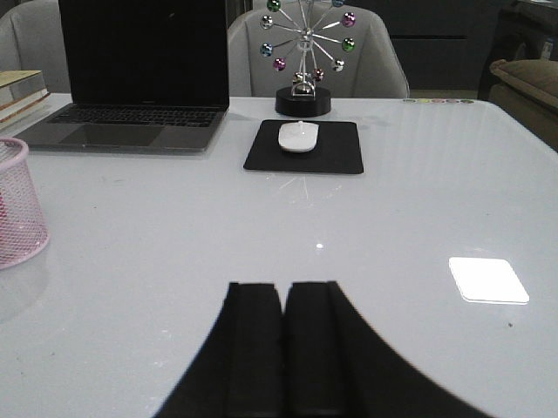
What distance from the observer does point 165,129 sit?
69.4cm

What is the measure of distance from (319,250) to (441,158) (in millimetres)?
294

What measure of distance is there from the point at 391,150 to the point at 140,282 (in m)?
0.417

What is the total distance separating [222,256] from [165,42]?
51.3cm

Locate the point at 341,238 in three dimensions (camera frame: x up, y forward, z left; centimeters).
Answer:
(-4.0, 44.2, -6.7)

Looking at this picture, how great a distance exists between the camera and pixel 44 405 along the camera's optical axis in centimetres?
28.0

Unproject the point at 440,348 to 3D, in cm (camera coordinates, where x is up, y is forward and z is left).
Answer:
(-11.0, 31.8, -12.1)

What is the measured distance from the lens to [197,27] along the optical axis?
76.1cm

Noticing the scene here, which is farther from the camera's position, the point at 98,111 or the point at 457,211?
the point at 98,111

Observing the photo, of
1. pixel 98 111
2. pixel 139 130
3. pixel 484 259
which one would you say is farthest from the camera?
pixel 98 111

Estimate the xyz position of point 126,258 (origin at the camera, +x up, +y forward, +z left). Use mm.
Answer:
(-57, 414, 143)

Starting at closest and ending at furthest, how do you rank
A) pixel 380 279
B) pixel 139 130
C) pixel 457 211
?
pixel 380 279
pixel 457 211
pixel 139 130

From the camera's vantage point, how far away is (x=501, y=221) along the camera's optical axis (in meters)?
0.469

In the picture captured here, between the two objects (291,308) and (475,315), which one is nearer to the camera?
(291,308)

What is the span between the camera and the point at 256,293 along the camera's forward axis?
0.109 m

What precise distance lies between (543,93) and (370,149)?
0.945 metres

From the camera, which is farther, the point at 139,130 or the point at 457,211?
the point at 139,130

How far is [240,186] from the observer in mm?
542

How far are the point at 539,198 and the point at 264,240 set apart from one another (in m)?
0.334

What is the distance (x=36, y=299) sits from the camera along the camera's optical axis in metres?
0.366

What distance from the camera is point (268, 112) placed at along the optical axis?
0.802 m

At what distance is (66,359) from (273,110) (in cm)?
59.9

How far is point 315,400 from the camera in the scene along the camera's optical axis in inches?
3.03
